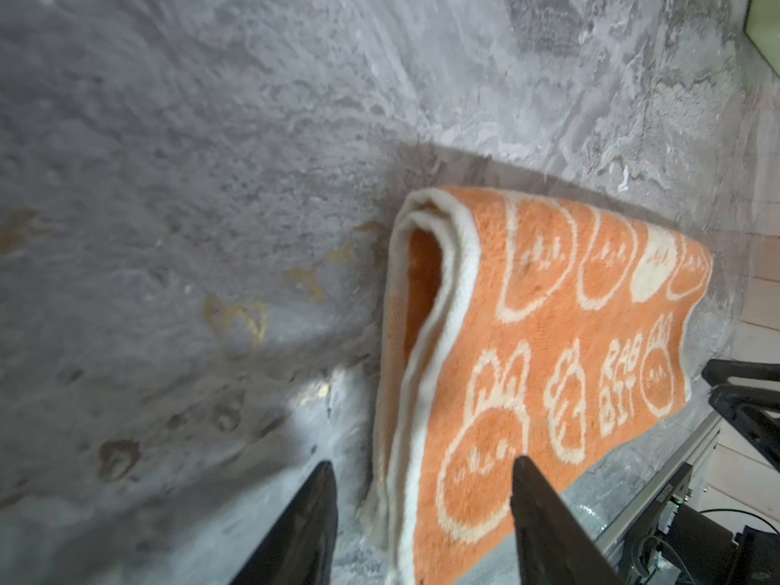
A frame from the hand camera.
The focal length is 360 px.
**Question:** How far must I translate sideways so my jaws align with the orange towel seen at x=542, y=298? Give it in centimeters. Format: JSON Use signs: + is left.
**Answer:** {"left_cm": -4.5}

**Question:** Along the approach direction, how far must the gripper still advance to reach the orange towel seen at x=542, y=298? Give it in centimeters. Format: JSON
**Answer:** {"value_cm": 5.2}

